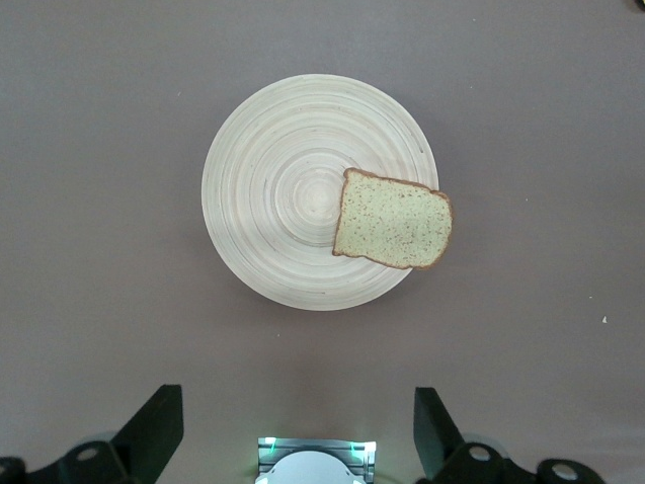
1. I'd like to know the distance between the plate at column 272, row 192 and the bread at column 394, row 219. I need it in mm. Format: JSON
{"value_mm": 162}
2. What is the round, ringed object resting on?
A plain grey surface
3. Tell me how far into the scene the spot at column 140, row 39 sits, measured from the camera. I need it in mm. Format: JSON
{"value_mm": 483}
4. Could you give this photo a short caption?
A slice of bread hangs slightly over the edge of a round, pale plate.
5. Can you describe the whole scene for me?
Seen from above, a slice of bread with a brown crust lies on a round, whitish plate with swirling ring patterns, sticking out past its right edge. The plate sits on a plain grey surface with a few tiny specks. Two black gripper fingers and a pale device with greenish lights show along the bottom of the view.
